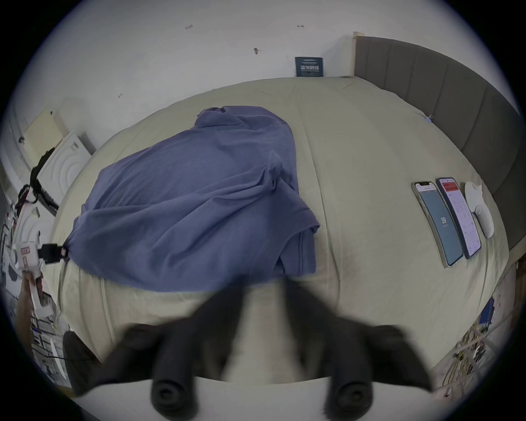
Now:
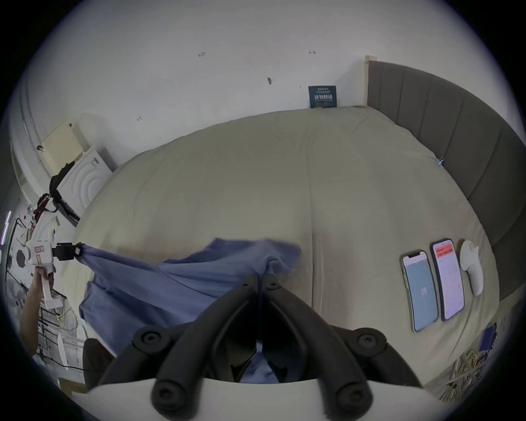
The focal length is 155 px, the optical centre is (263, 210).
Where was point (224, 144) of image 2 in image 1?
[208, 103]
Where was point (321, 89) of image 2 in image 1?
[307, 60]
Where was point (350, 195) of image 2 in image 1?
[346, 130]
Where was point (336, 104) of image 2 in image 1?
[322, 74]
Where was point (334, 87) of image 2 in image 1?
[320, 59]
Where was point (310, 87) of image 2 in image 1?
[296, 58]
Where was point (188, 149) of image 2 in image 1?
[170, 114]
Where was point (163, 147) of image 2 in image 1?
[144, 120]
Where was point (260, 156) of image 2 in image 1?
[246, 105]
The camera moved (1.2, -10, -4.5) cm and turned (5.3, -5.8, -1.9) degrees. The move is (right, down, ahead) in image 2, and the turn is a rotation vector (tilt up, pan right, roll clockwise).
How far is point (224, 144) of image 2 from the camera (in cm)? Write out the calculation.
In image 1: (208, 103)
Lens distortion: too large to triangulate
Depth by eye ≈ 57.7 cm
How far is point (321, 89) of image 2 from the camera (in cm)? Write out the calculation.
In image 1: (307, 60)
Lens distortion: too large to triangulate
Depth by eye ≈ 70.5 cm
